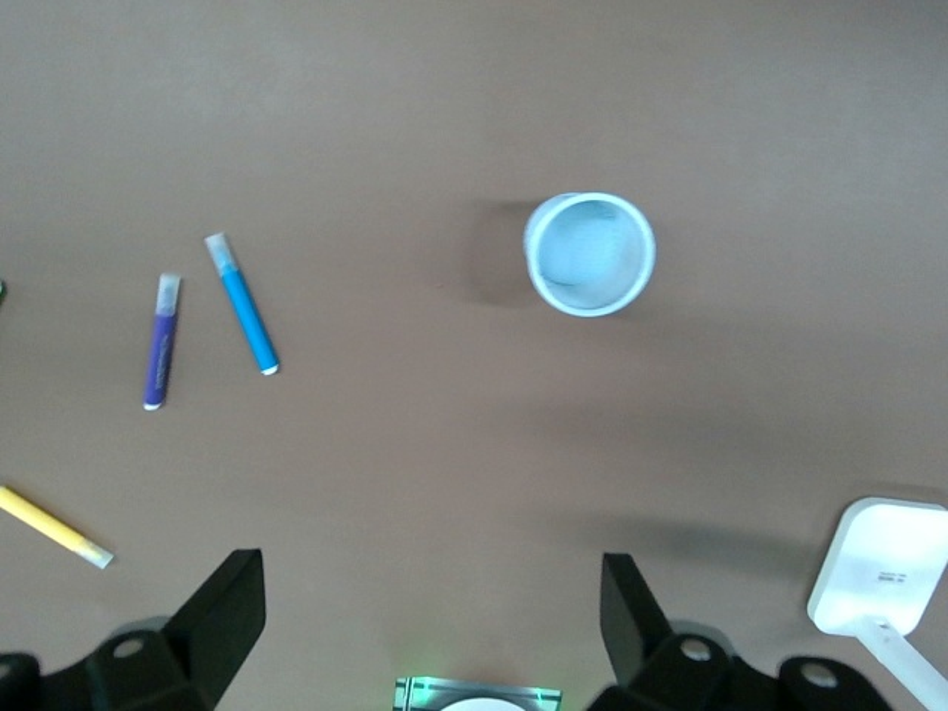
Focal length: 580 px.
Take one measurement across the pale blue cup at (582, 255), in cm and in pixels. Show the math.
Real span: about 9.5 cm
Opposite edges: (525, 255), (655, 255)
Span in the image = 655 - 525 = 130 px
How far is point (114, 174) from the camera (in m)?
0.487
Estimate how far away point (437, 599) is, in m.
0.630
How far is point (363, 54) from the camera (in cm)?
46.0
